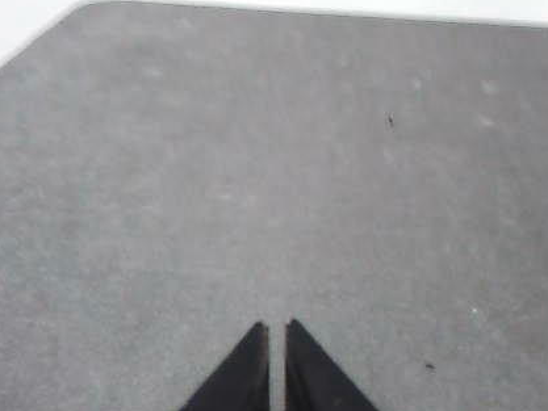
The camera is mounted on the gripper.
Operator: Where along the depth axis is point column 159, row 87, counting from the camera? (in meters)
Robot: 0.513 meters
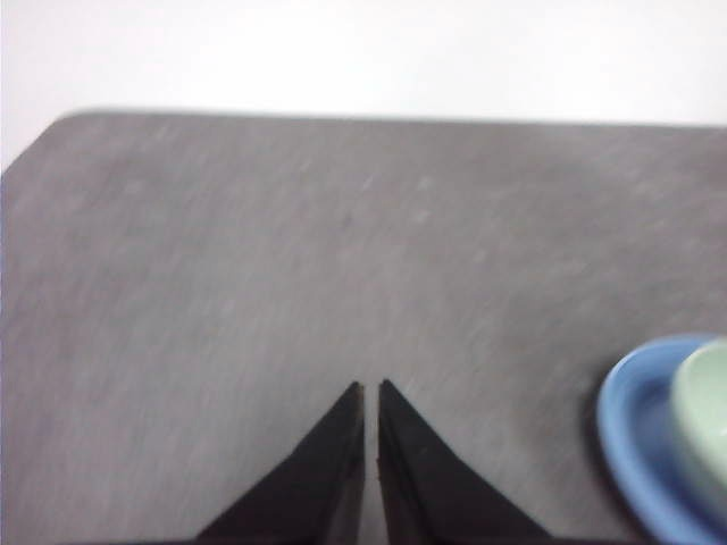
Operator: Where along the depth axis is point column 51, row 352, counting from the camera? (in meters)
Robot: 0.339 meters
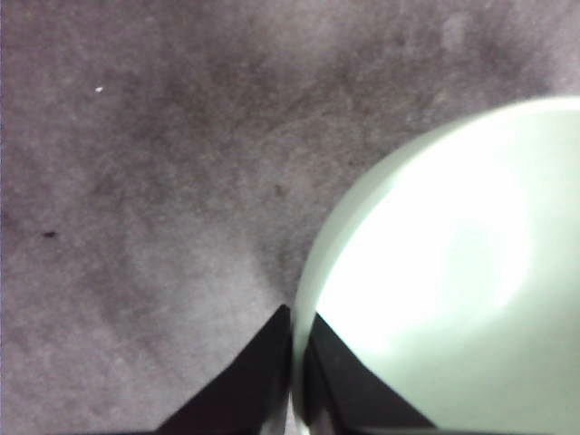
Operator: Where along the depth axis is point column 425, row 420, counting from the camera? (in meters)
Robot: 0.069 meters
